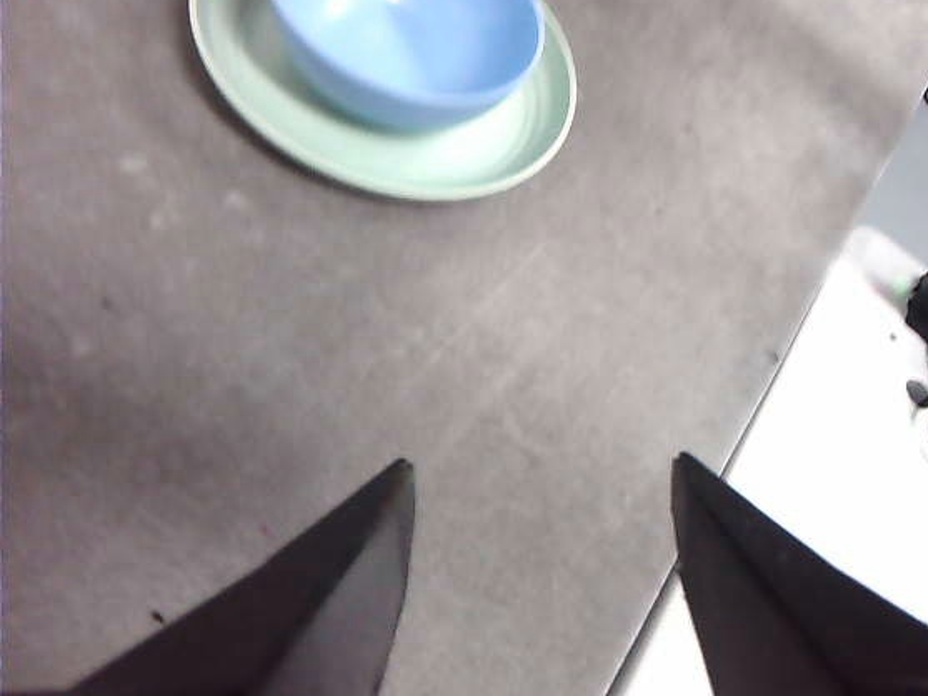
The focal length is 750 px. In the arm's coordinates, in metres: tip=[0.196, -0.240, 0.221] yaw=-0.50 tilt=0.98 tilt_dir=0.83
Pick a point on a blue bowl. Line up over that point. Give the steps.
Blue bowl: pixel (412, 20)
Spot straight below the gripper: (366, 655)
Offset right in the image ≈ -0.020 m, after correcting for the viewing angle (in raw pixels, the point is right of the landing spot)
Offset up in the image ≈ 0.320 m
Image right, in the arm's axes = (cos(yaw), sin(yaw)) = (cos(-0.50), sin(-0.50)) = (0.878, -0.479)
Image up, in the arm's axes = (-sin(yaw), cos(yaw)) = (0.479, 0.878)
Move = offset right × image right + offset up × image up = -0.020 × (0.878, -0.479) + 0.320 × (0.479, 0.878) = (0.136, 0.291) m
Target = tip + move = (0.196, -0.240) + (0.136, 0.291) = (0.332, 0.051) m
Distance to move = √(0.136² + 0.291²) = 0.321 m
Lined up before moving (within 0.02 m)? 0.321 ≥ 0.02, so no
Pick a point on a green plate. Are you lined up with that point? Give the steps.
Green plate: pixel (483, 155)
Spot straight below the gripper: (366, 655)
Offset right in the image ≈ 0.029 m
Offset up in the image ≈ 0.244 m
Image right, in the arm's axes = (cos(yaw), sin(yaw)) = (cos(-0.50), sin(-0.50)) = (0.878, -0.479)
Image up, in the arm's axes = (-sin(yaw), cos(yaw)) = (0.479, 0.878)
Move = offset right × image right + offset up × image up = 0.029 × (0.878, -0.479) + 0.244 × (0.479, 0.878) = (0.142, 0.200) m
Target = tip + move = (0.196, -0.240) + (0.142, 0.200) = (0.338, -0.040) m
Distance to move = √(0.142² + 0.200²) = 0.245 m
Lined up (within 0.02 m)? 0.245 ≥ 0.02, so no
